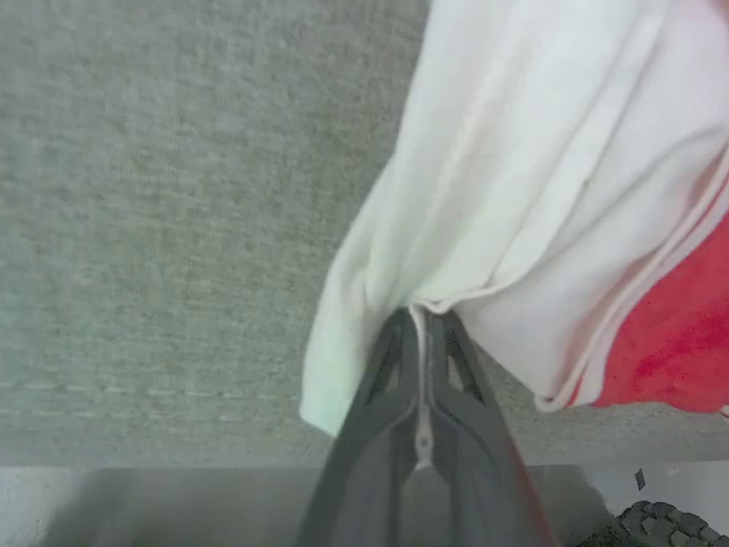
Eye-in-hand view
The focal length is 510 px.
[INFO] point 622,435 distance from lens (millimeters): 143
[INFO] point 688,236 depth from viewpoint (millimeters): 95
[INFO] point 648,167 range from camera (millimeters): 85
[INFO] viewer distance to point 504,282 (millimeters): 92
[INFO] d(point 688,236, point 603,152) (millimeters): 30
[INFO] point 216,222 camera depth (millimeters): 88
